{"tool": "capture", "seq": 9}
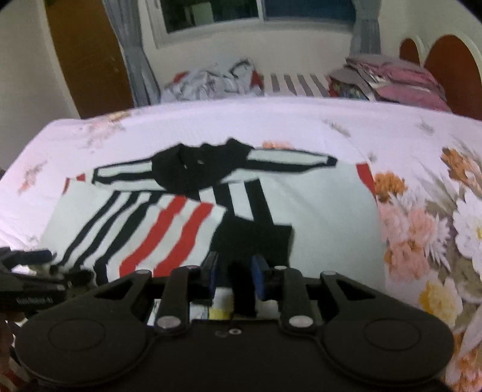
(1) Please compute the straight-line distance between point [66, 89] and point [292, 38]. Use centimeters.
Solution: Best guess: 229.1 cm.
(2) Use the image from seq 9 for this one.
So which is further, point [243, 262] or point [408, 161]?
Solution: That's point [408, 161].
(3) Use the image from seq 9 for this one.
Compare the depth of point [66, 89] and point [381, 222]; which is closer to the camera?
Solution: Point [381, 222] is the nearer one.
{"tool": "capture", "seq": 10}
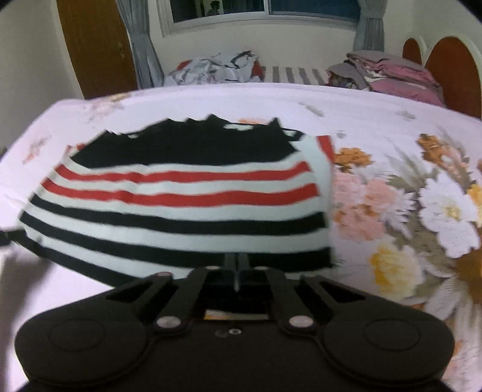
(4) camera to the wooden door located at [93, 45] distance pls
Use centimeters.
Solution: 142.6 cm from the camera.
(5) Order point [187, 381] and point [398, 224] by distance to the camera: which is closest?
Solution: Point [187, 381] is the nearer one.
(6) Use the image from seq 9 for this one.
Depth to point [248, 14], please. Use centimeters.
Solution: Around 124.9 cm.
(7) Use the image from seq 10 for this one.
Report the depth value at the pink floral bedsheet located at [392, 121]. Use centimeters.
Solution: Depth: 33.4 cm.
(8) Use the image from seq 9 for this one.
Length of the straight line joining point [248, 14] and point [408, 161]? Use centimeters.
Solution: It comes to 171.5 cm.
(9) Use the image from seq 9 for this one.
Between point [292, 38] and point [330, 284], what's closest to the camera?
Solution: Point [330, 284] is the nearer one.
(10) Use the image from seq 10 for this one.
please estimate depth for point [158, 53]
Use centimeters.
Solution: Looks like 153.3 cm.
